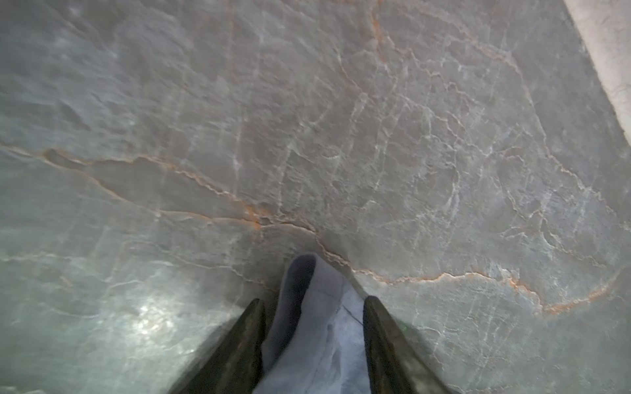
### Depth comparison between the surface at [301, 137] and the surface at [512, 307]: which is farther?
A: the surface at [512, 307] B: the surface at [301, 137]
A

### Depth comparison between the surface at [57, 242] and the surface at [482, 309]: which is farther?
A: the surface at [482, 309] B: the surface at [57, 242]
A

### Depth comparison between the surface at [568, 166] and the surface at [428, 115]: which is farther?
A: the surface at [428, 115] B: the surface at [568, 166]
B

### I need to know if the surface at [501, 193] is closer than 180 mm to the camera.
A: Yes B: No
A

